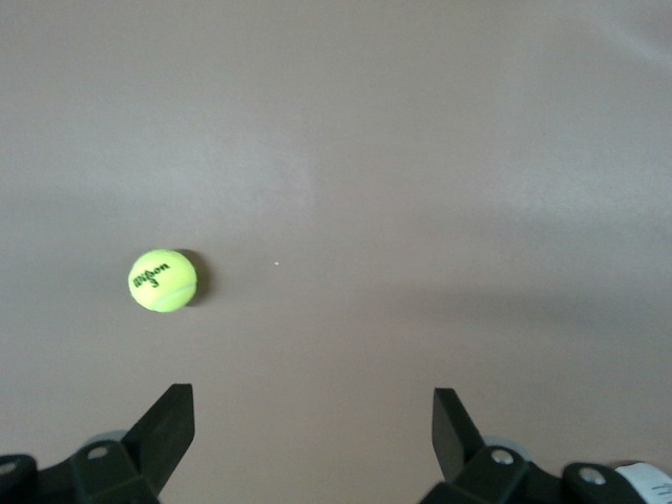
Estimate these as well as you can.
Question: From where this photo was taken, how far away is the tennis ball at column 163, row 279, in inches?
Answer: 16.6 inches

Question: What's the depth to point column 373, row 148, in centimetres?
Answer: 44.7 centimetres

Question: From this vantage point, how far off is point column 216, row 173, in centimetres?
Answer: 46.3 centimetres

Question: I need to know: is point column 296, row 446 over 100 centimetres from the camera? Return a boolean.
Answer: false

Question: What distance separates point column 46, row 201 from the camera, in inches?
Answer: 19.0 inches

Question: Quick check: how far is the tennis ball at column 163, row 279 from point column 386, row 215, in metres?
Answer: 0.249 metres

